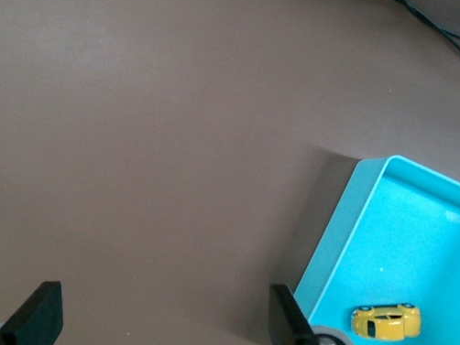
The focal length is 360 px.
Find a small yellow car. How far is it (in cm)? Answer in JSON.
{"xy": [382, 322], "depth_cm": 53.9}
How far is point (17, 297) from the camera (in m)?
0.582
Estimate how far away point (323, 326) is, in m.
0.575
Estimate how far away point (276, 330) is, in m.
0.134
